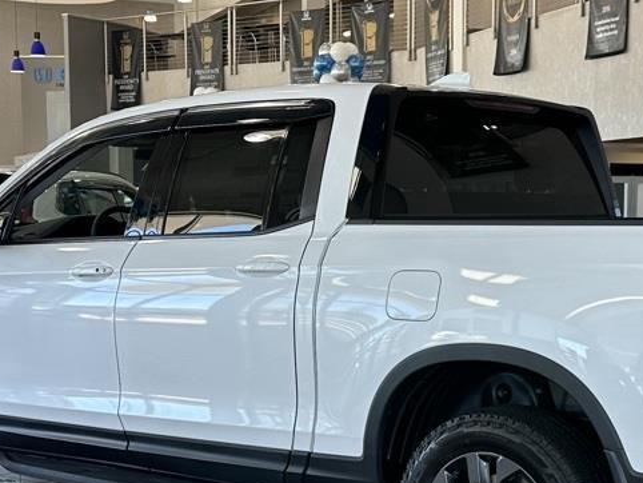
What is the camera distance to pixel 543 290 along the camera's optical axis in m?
3.20

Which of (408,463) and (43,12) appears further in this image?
(43,12)

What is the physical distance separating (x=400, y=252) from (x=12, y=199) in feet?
6.63

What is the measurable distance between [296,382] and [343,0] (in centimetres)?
2195

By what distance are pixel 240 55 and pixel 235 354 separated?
2063 cm

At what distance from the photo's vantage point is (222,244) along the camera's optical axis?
404cm

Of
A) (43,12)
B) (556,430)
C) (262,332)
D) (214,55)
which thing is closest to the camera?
(556,430)

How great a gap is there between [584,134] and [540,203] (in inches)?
17.5

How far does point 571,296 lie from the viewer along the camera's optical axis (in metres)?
3.15

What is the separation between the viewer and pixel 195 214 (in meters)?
4.24

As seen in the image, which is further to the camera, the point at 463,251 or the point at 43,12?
the point at 43,12

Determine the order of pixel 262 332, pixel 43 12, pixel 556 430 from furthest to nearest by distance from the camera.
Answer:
1. pixel 43 12
2. pixel 262 332
3. pixel 556 430

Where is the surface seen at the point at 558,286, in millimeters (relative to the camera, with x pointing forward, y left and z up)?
(3175, -636, -119)

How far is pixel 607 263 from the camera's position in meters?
3.08

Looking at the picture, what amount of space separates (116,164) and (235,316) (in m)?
1.05

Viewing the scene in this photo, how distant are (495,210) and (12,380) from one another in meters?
2.01

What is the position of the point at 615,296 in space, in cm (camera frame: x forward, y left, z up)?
(305, -76, -14)

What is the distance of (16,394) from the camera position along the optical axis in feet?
15.6

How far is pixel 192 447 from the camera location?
13.5 ft

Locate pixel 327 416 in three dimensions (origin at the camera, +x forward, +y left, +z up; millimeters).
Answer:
(3733, -18, -548)

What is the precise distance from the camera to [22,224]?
488 cm

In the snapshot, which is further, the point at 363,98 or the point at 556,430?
the point at 363,98

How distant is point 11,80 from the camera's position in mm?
31420
